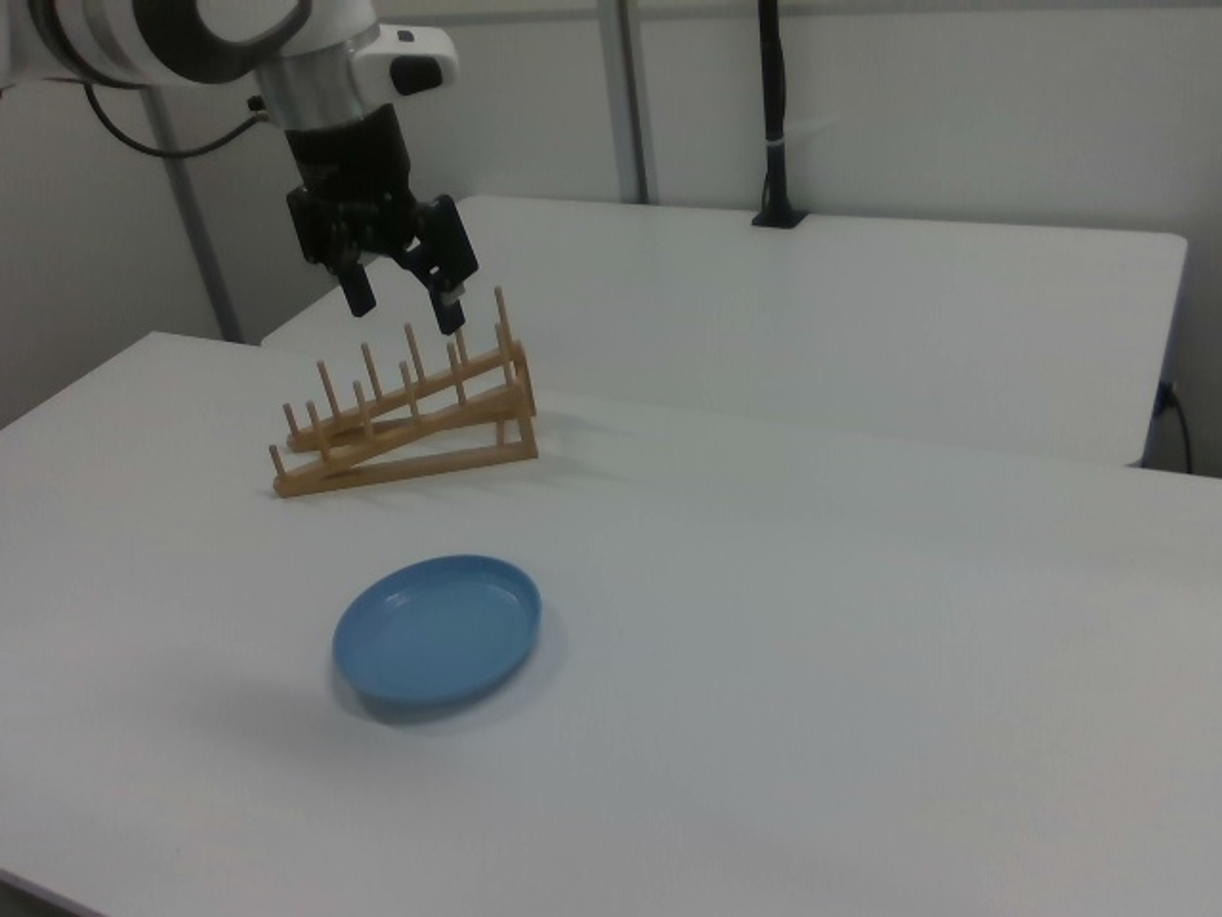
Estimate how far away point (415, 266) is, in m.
0.819
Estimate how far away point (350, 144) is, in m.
0.763
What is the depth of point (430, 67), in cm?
75.1
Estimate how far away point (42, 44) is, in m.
0.680
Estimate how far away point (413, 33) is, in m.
0.773
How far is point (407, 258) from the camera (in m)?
0.814
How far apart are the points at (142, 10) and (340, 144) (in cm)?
16.2
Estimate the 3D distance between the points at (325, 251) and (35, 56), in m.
0.246
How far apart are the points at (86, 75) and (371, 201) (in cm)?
19.1
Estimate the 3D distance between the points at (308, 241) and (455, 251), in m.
0.130
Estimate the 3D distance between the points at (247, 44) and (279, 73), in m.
0.074
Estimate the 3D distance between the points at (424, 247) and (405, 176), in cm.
5.1
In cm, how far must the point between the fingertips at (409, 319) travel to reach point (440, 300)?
5.7
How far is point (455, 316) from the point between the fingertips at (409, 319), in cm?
5.7
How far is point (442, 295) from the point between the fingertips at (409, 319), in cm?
6.1
